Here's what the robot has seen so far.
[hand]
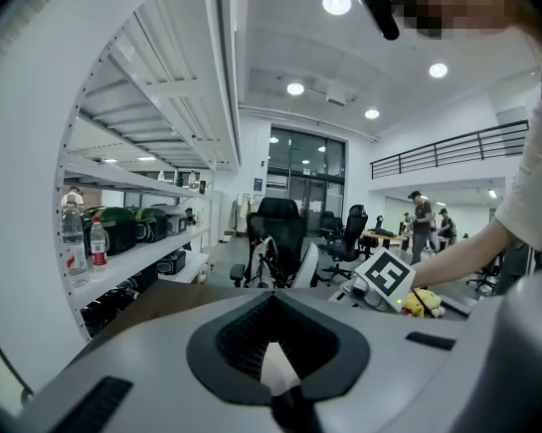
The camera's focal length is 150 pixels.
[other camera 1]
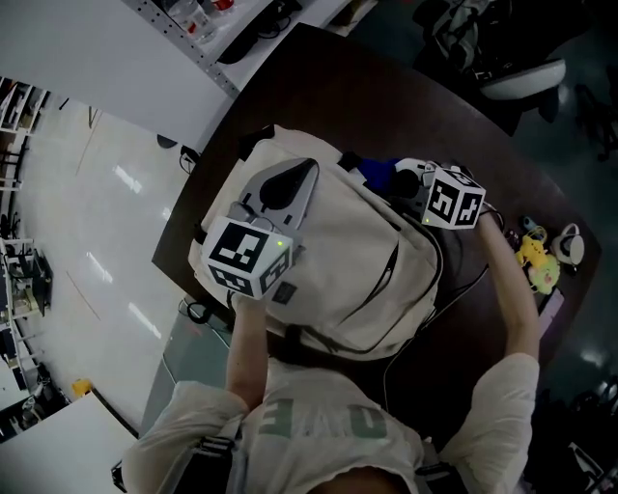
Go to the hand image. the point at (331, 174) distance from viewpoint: 20 feet
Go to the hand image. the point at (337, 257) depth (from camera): 7 feet
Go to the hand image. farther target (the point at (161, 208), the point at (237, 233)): the point at (237, 233)
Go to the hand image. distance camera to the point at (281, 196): 19 feet
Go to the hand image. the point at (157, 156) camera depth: 5 feet
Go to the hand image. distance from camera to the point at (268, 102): 17 feet
